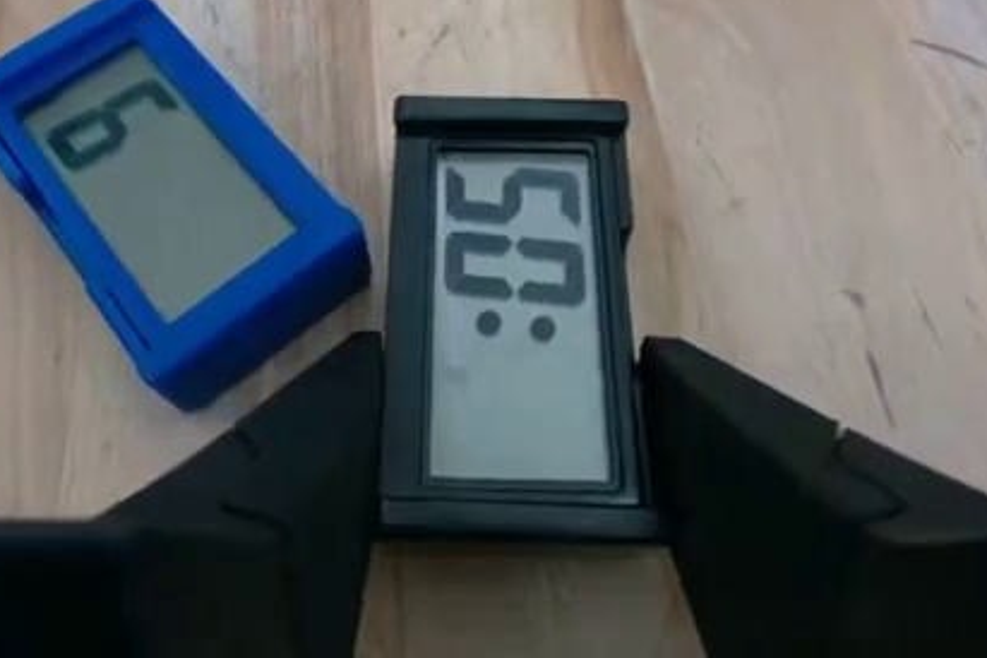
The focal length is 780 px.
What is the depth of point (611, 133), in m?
0.10
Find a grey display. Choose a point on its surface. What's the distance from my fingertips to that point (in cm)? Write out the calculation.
Where the fingertips would meet: at (507, 363), depth ≈ 10.9 cm
Grey display: at (519, 416), depth ≈ 9.0 cm
Forward = object depth - fingertip depth = 9.0 - 10.9 = -1.9 cm
Right of the fingertips ≈ 0.0 cm
Down from the fingertips ≈ 0.3 cm
Distance = √(forward² + right² + down²) = √((-1.9)² + 0.0² + 0.3²) = 1.9 cm
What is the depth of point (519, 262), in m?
0.10
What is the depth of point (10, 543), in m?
0.04
